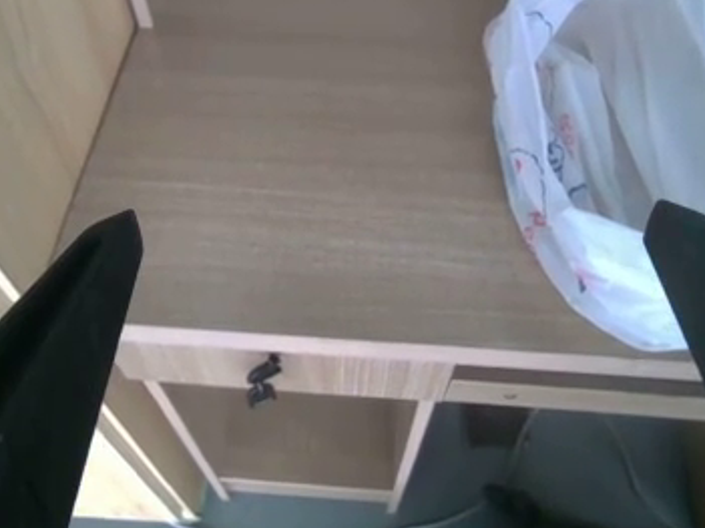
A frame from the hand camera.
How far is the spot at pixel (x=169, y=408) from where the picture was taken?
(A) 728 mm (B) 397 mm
A
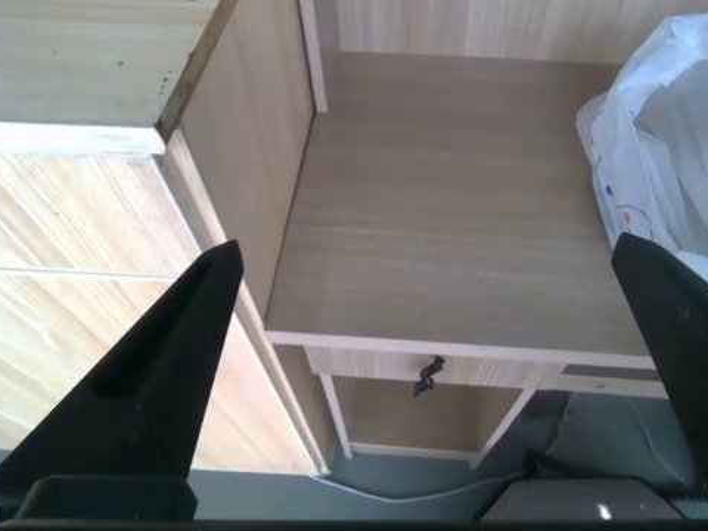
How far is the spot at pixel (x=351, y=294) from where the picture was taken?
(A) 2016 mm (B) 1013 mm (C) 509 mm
C
